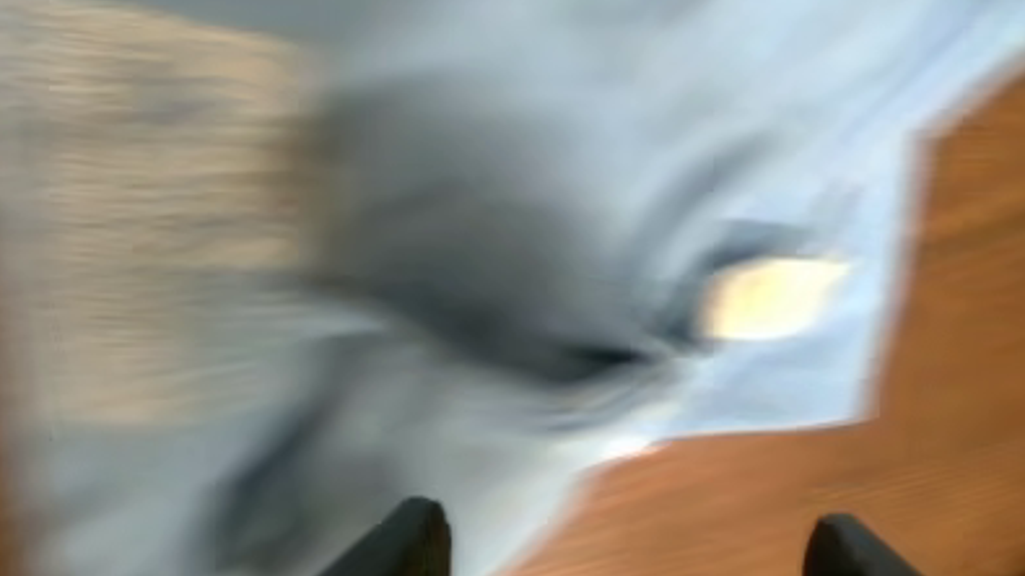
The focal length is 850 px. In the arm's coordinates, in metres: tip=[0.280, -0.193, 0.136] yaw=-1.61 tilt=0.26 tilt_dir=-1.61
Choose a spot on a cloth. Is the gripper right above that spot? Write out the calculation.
Cloth: pixel (403, 102)
Where the gripper would land: (490, 137)
Offset right in the picture ≈ -0.021 m
Offset up in the picture ≈ 0.010 m
Picture right, in the arm's axes = (cos(yaw), sin(yaw)) = (cos(-1.61), sin(-1.61)) = (-0.039, -0.999)
Picture up, in the arm's axes = (-sin(yaw), cos(yaw)) = (0.999, -0.039)
Move = offset right × picture right + offset up × picture up = -0.021 × (-0.039, -0.999) + 0.010 × (0.999, -0.039) = (0.011, 0.021) m
Target = tip + move = (0.280, -0.193) + (0.011, 0.021) = (0.291, -0.172) m
Length of the move = √(0.011² + 0.021²) = 0.024 m
Lined up (within 0.02 m)? 0.024 ≥ 0.02, so no
